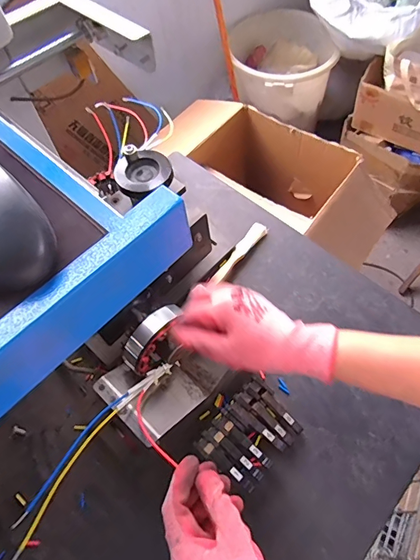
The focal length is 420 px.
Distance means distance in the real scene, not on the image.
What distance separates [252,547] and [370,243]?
936 millimetres

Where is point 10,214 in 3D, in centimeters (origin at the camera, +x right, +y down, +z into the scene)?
(-9.6, -3.2, 20.5)

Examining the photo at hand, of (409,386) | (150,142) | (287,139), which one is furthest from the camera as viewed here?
(287,139)

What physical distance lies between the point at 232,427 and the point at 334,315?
211mm

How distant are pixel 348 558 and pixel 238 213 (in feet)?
1.568

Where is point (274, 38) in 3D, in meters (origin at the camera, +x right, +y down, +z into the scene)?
(0.242, -0.896, 1.494)

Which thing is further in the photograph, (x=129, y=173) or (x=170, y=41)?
(x=170, y=41)

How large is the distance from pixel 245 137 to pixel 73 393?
0.973 m

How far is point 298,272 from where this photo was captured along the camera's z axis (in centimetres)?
62.5

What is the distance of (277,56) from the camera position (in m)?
1.542

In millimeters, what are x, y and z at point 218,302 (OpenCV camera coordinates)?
(9, 21, 394)

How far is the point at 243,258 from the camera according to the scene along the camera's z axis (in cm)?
63.8

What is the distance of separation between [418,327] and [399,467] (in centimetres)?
18.5

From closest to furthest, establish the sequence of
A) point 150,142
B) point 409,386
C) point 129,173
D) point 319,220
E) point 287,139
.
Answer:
point 409,386 < point 129,173 < point 150,142 < point 319,220 < point 287,139

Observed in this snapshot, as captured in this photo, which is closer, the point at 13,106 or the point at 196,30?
the point at 13,106

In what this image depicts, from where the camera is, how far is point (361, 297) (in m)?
0.589

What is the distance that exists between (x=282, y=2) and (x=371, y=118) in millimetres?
661

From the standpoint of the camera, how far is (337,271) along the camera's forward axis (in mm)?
613

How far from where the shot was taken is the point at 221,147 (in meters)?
1.175

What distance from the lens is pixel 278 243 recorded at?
65.5 centimetres

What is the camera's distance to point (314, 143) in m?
1.141

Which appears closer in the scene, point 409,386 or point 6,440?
point 409,386

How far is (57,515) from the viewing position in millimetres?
487
